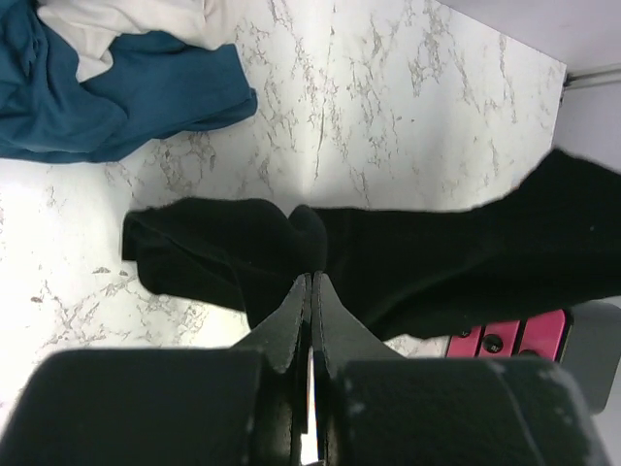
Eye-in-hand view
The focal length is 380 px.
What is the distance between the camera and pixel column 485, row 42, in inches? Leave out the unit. 23.7
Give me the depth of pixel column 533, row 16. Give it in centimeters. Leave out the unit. 55.3
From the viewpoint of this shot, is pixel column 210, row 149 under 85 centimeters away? yes
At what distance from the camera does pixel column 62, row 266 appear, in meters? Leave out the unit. 0.373
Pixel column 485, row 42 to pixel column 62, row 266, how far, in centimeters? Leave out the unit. 66.3
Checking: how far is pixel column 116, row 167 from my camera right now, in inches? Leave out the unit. 15.0
